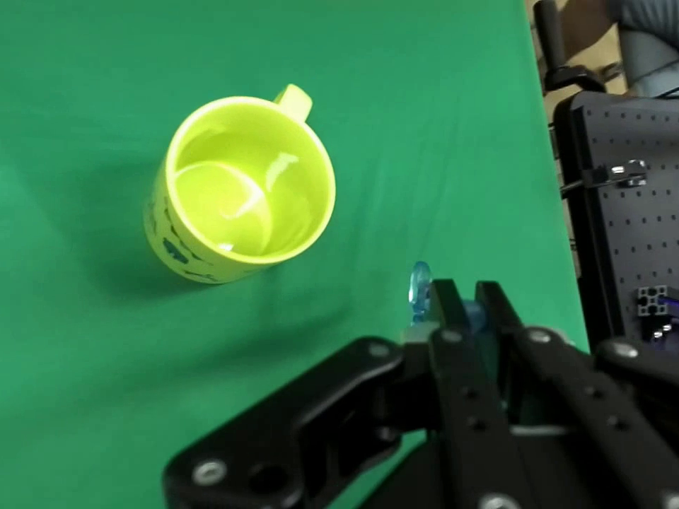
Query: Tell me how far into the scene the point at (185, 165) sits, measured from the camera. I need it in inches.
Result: 12.8
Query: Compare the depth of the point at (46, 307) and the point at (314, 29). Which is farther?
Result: point at (314, 29)
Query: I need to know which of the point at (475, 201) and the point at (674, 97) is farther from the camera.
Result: point at (674, 97)
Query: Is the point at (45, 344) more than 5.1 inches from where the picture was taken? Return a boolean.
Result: True
